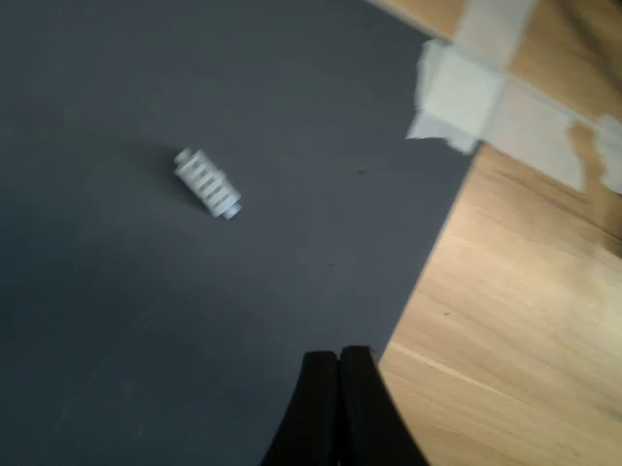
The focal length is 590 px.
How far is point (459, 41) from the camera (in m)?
0.263
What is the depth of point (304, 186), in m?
0.254
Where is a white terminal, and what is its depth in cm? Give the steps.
Location: (199, 174)
Edges: (181, 152), (235, 213)
Size in pixels = sqrt((235 - 181)^2 + (213 - 152)^2) = 81 px
Physical size ≈ 3.3 cm
Depth = focal length * physical size / size in pixels = 590 * 3.3 / 81 = 24.0 cm
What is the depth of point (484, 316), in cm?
28.1
